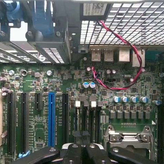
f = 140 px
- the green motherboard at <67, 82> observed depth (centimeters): 21
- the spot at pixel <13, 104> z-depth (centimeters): 19
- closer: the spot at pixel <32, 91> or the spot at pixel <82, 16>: spot at pixel <82, 16>
